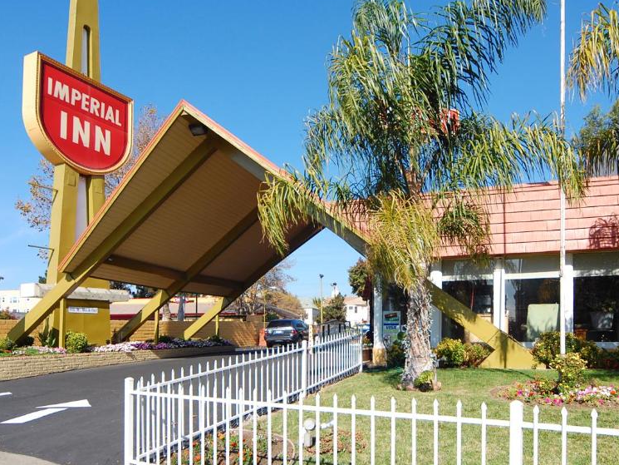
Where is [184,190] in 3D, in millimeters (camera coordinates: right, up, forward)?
(-3627, 1236, 18504)

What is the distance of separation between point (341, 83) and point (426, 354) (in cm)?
460

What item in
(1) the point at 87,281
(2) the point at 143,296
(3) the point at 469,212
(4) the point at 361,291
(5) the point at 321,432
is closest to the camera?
(5) the point at 321,432

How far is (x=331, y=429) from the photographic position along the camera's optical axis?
7489mm

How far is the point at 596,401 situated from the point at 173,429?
18.3 feet

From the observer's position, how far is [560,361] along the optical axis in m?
9.27

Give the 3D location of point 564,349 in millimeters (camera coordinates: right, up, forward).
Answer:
(4572, -2100, 11157)

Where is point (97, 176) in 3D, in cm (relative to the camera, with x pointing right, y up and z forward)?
(-665, 175, 2003)

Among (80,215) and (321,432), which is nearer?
(321,432)

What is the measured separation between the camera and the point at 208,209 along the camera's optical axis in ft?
66.1

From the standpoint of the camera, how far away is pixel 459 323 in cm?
1289

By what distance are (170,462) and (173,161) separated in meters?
11.5

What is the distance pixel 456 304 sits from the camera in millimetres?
12616

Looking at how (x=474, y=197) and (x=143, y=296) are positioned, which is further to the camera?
(x=143, y=296)

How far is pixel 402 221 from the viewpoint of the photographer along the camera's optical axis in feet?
29.4

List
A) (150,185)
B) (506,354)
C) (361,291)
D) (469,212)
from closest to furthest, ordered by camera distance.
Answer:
(469,212)
(506,354)
(150,185)
(361,291)

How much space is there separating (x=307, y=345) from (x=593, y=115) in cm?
2340

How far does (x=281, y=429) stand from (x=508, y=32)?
22.0 feet

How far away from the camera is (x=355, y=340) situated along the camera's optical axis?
13733 mm

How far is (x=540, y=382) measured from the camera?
924cm

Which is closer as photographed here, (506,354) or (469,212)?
(469,212)

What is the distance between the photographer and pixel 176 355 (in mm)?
23605

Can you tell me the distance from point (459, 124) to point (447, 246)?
512cm
